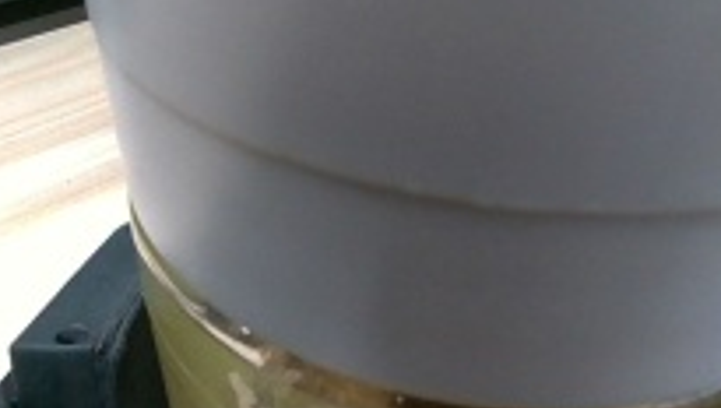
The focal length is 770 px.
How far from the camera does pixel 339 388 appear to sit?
0.192 feet

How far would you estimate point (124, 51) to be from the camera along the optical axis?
54 millimetres

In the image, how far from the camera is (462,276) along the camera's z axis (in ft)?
0.16

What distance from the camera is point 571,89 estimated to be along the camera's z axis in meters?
0.04

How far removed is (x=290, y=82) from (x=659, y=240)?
0.03 metres

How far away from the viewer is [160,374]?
0.08 metres

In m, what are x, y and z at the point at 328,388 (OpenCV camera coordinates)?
(-0.002, 0.014, 0.059)

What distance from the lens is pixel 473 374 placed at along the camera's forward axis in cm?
5.4

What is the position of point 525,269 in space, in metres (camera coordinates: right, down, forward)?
(0.011, 0.004, 0.049)

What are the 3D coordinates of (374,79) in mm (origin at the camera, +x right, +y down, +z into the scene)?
(1, -7, 43)

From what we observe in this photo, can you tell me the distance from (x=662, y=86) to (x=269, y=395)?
0.127ft

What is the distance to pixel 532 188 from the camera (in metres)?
0.04

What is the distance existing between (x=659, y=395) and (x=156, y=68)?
44mm

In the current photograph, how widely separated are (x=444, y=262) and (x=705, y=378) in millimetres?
24

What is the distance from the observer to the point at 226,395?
0.216 feet

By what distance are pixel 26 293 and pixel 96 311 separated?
0.499 feet

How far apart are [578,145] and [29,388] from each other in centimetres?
5.6

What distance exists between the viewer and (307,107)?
4.6 cm
